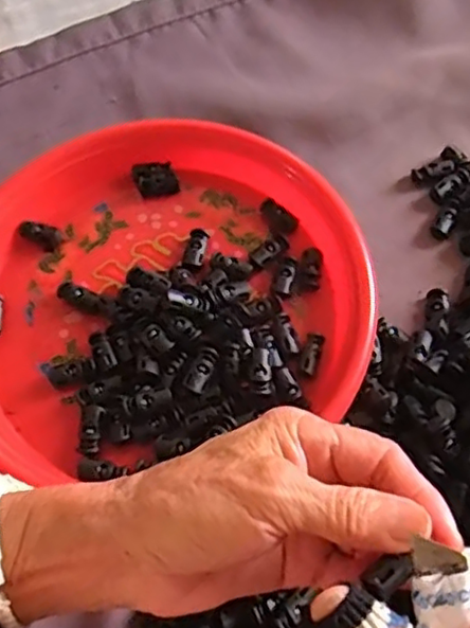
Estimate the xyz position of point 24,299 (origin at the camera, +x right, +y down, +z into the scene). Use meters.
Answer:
(-0.133, -0.010, 0.433)

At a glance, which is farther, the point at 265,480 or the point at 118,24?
the point at 118,24

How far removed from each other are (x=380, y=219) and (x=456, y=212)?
0.162 ft

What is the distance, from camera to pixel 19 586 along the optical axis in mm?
256

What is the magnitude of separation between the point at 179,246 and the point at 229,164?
2.63 inches

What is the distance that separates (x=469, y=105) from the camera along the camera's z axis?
18.37 inches

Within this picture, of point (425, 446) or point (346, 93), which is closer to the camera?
point (425, 446)

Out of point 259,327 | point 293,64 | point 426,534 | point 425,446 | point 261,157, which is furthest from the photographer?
point 293,64

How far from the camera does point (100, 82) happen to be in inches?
20.17

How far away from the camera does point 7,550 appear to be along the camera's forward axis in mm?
253

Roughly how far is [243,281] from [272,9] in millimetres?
245

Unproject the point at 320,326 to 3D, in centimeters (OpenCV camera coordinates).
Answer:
(5.4, 0.8, 42.1)

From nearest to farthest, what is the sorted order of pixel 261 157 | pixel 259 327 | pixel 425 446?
pixel 425 446 < pixel 259 327 < pixel 261 157

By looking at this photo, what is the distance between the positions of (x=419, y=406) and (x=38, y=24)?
16.73 inches

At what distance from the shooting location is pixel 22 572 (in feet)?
0.83

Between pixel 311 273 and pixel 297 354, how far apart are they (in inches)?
2.20

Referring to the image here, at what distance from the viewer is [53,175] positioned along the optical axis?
0.45 meters

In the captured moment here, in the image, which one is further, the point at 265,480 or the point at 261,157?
the point at 261,157

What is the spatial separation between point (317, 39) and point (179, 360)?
0.27 meters

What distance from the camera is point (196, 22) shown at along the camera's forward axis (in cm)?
53.3

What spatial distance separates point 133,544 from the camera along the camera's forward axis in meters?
0.24

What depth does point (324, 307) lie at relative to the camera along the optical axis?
42.4 cm

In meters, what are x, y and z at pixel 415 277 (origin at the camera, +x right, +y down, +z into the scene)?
(0.116, -0.023, 0.427)
